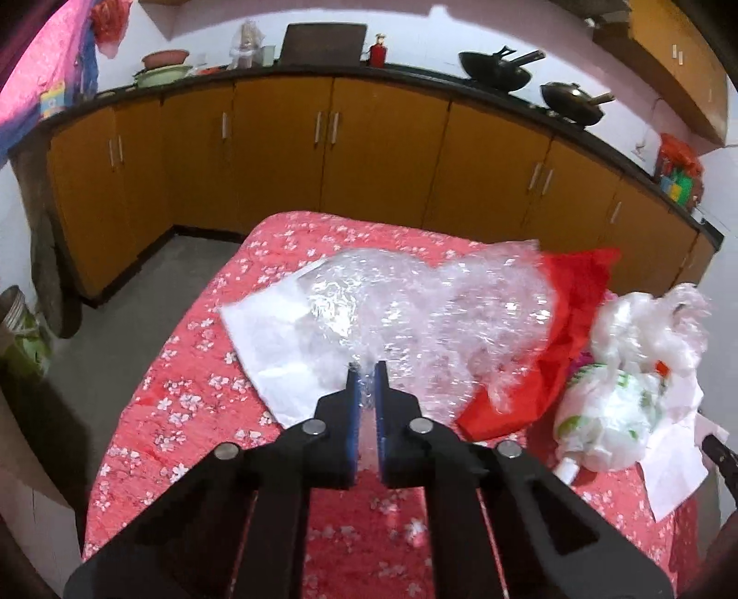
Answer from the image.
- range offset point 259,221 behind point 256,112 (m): 0.288
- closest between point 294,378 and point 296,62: point 294,378
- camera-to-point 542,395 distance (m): 0.153
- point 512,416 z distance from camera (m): 0.150
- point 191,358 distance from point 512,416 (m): 0.218
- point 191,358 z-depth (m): 0.169
